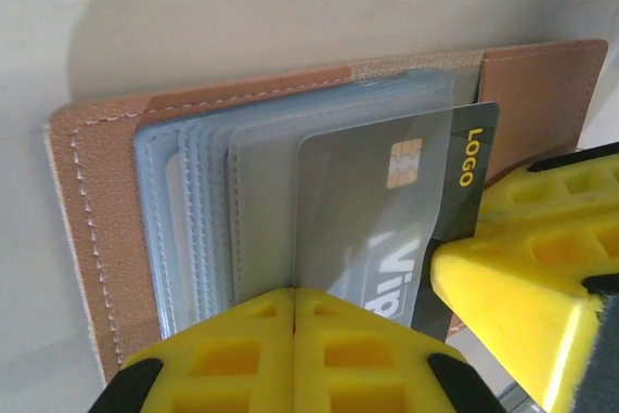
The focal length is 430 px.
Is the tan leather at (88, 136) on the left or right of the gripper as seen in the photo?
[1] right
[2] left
2
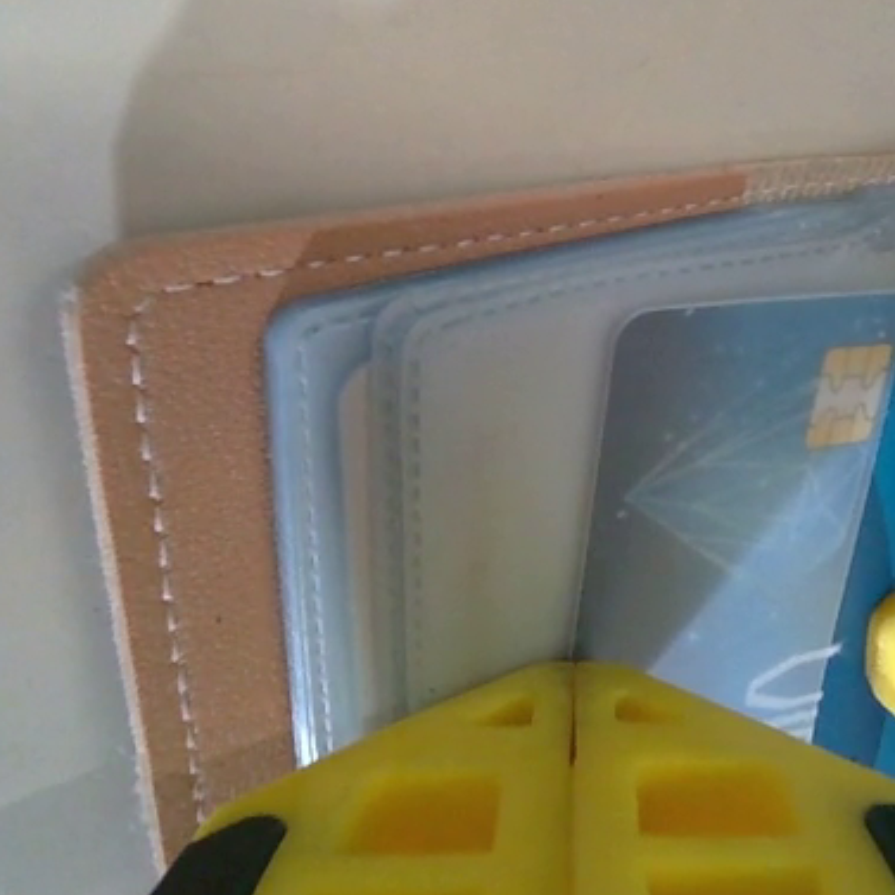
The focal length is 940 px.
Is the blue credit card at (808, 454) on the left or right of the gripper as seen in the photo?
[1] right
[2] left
1
